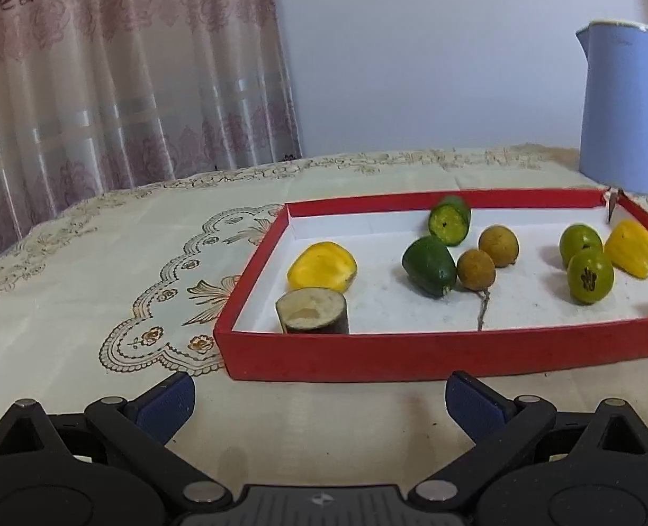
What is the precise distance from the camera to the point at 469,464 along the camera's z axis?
6.6 centimetres

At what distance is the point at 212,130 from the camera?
1.127 metres

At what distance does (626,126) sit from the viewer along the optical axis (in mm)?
377

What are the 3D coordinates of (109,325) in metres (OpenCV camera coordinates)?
(-0.164, 0.047, 0.270)

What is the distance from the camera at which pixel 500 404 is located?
99 mm

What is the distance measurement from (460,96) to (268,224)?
96.4 cm

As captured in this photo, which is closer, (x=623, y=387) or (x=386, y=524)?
(x=386, y=524)

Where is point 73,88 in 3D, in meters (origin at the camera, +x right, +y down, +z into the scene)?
(-0.566, -0.404, 0.706)

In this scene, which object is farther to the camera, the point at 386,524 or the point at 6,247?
the point at 6,247

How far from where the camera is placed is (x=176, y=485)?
6.0 centimetres

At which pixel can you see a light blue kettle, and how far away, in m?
(634, 108), 0.360 m

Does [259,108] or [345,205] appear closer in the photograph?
[345,205]

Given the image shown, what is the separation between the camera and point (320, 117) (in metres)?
1.306

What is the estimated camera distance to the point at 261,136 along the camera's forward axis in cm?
126.8

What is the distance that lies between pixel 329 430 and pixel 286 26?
1.358 meters

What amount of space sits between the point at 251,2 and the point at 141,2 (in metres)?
0.462

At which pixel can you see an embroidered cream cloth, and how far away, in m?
[60,268], 0.386 m

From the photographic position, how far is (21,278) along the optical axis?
37.7 centimetres

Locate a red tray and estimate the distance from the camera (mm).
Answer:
(430, 351), 174 mm

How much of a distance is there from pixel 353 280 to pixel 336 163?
0.348 m
